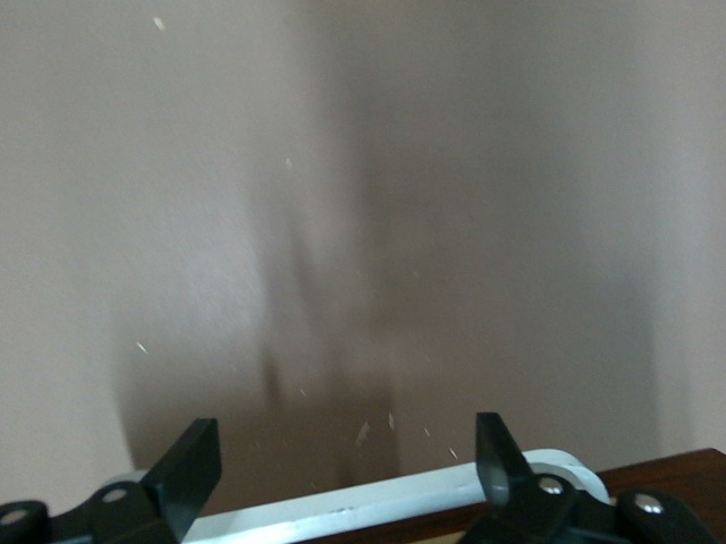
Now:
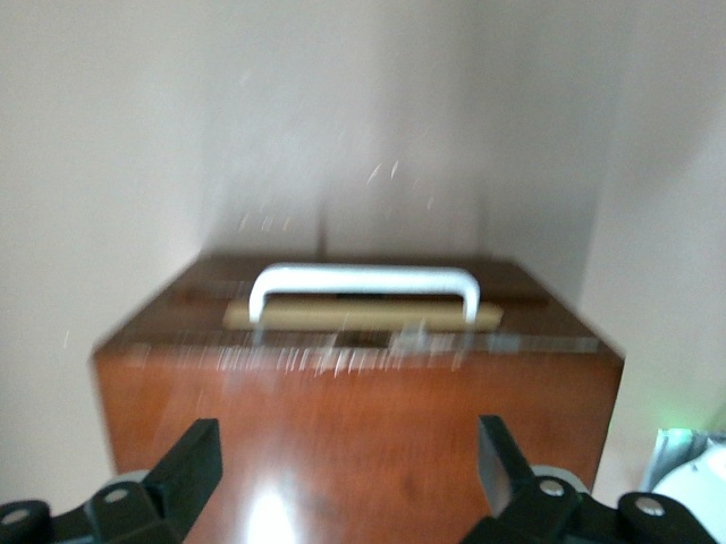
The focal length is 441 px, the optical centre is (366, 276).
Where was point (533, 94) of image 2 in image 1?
[569, 275]
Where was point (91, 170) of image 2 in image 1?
out of view
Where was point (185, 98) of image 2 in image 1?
[57, 390]
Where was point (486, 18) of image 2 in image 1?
[480, 193]
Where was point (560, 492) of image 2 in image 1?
on the gripper
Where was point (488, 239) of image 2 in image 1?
hidden
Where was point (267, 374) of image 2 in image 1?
out of view
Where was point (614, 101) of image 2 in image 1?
[679, 259]
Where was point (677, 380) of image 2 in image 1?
out of view
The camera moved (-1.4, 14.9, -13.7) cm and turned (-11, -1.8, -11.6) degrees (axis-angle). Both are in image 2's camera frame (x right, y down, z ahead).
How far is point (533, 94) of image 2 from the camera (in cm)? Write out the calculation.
Same point in image 1: (569, 275)
Lens distortion: small
Without the rotation = (569, 275) rotated by (11, 1.8, 11.6) degrees = (593, 233)
Disparity in y = 233 − 94 = 139 px
Pixels from centre = 233 − 276 = -43 px
Depth = (focal length × move down − pixels from centre × move ahead) ÷ disparity = (441 × 14.9 − (-43) × (-13.7)) ÷ 139 = (6570.9 − 589.1) ÷ 139 = 5981.8 ÷ 139 = 43.0 cm
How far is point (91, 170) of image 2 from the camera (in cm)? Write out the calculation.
Same point in image 1: out of view, so can't triangulate
Depth ≈ 43.4 cm
